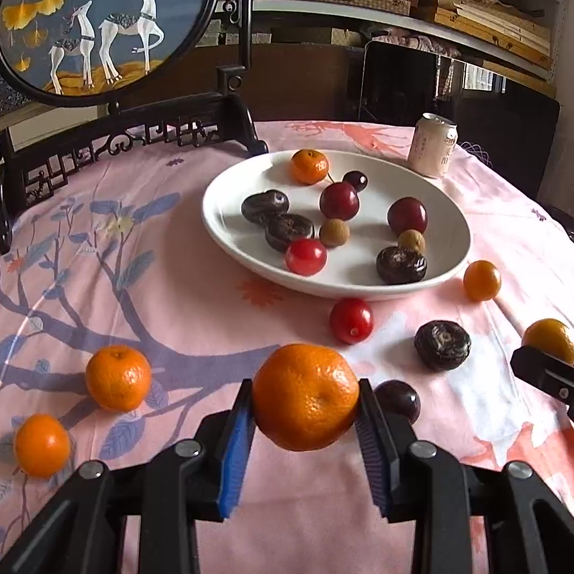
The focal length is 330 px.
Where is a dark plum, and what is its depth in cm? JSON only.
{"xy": [399, 400], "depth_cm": 17.5}
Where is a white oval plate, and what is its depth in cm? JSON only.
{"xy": [454, 230], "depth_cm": 29.6}
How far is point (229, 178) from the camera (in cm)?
32.3
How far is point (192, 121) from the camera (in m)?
0.411
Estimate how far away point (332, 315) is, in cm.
22.0
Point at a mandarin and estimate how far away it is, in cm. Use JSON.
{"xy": [305, 396], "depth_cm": 10.1}
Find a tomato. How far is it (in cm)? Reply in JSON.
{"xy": [351, 320], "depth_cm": 21.3}
